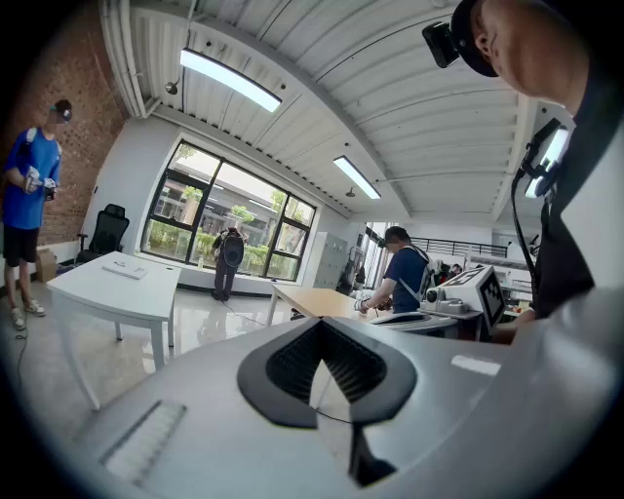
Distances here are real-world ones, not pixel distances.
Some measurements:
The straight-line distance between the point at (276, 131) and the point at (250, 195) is 5 feet.
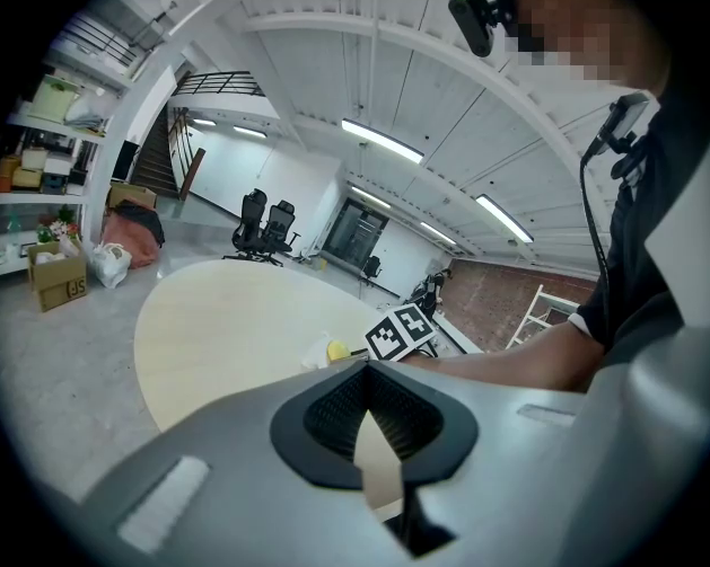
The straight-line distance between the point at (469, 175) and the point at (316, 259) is 12 feet.
